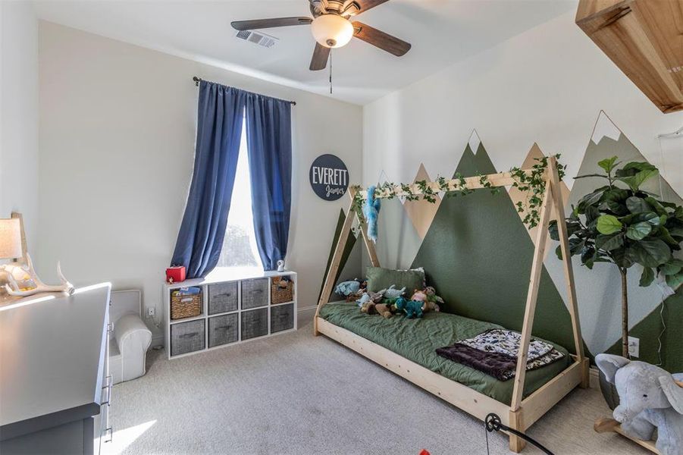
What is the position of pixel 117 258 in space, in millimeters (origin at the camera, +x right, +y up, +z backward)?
(-2061, -282, -3014)

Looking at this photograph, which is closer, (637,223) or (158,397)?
(637,223)

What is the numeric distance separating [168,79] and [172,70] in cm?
10

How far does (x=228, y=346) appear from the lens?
130 inches

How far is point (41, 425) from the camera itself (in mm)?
595

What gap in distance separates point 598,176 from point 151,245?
377cm

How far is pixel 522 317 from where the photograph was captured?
9.58ft

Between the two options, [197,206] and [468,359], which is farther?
[197,206]

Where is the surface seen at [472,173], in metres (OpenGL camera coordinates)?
(1.34, 0.55, -3.35)

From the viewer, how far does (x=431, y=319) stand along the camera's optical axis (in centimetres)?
315

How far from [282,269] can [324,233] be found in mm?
778

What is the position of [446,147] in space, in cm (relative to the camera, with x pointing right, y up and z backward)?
(115, 87, -357)

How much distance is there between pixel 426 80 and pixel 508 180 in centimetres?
193

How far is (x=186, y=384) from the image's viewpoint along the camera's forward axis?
256cm

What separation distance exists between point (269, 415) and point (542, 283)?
2430mm

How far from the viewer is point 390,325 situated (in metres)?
2.98

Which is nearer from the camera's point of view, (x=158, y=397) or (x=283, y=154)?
(x=158, y=397)

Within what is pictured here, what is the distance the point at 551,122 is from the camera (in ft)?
9.03

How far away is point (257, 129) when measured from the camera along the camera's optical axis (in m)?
3.67

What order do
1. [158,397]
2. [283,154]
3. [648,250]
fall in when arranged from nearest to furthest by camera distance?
[648,250]
[158,397]
[283,154]

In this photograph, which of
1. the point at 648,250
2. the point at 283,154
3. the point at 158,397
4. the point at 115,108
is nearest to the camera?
the point at 648,250

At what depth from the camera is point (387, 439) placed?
196cm

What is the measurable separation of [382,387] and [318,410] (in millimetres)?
563
